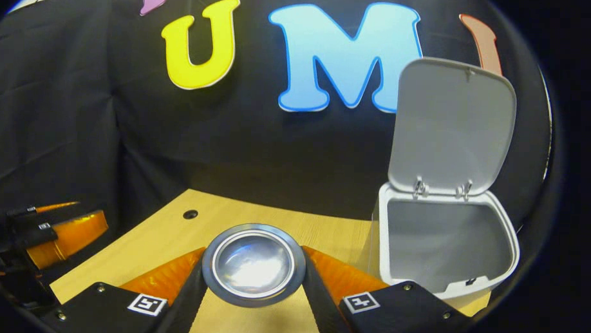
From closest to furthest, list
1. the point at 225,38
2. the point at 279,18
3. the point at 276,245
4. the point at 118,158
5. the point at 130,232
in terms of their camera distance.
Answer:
the point at 276,245, the point at 279,18, the point at 225,38, the point at 130,232, the point at 118,158

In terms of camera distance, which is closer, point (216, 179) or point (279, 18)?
point (279, 18)

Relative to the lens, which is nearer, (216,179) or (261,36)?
(261,36)

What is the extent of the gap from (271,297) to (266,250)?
0.115ft

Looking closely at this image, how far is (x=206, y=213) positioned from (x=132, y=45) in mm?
797

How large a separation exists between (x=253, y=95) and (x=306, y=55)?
0.182 metres

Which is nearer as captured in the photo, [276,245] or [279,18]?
[276,245]

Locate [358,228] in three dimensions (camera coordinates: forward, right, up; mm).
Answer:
(575, 195, -208)

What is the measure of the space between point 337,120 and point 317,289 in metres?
0.440

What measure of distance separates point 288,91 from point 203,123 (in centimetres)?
29.3

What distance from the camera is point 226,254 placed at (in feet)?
0.365

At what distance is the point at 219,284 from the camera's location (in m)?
0.095

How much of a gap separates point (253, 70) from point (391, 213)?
46.8 cm

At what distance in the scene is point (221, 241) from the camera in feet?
0.375

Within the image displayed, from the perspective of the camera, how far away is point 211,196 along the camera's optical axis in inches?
29.25

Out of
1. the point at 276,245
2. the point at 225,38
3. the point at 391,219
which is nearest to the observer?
the point at 276,245

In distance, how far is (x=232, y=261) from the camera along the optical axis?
110 millimetres

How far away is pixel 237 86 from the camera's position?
49.4 centimetres

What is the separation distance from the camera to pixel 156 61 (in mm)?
496

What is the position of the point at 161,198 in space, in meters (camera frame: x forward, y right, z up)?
(0.818, -0.622, -0.177)

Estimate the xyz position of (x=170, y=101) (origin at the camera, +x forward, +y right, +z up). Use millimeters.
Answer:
(556, -398, 247)

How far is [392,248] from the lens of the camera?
0.336 m

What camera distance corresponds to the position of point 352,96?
435 mm
